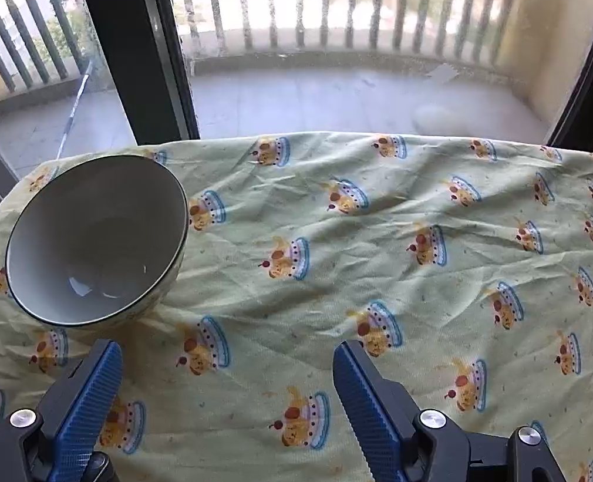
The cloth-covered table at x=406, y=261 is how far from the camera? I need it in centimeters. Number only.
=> 27.4
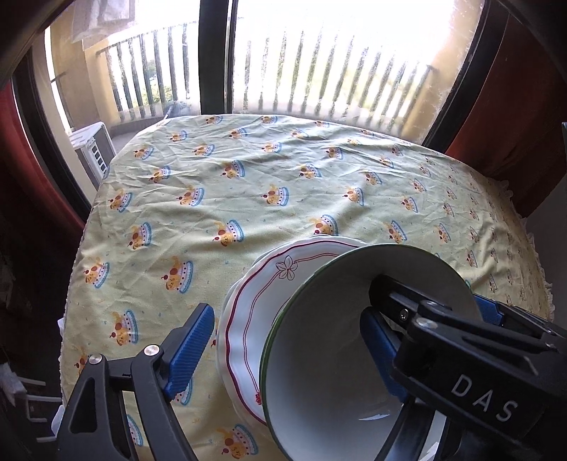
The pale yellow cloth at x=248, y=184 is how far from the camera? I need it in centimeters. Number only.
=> 29.9
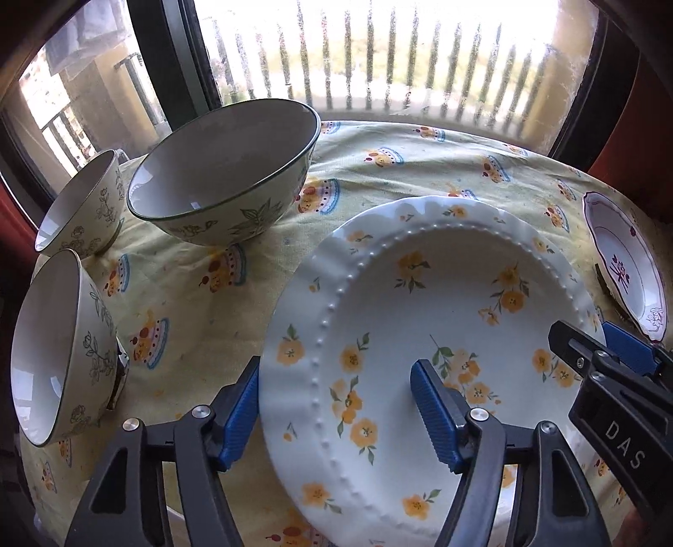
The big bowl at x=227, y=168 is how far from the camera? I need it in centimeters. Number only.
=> 16.5
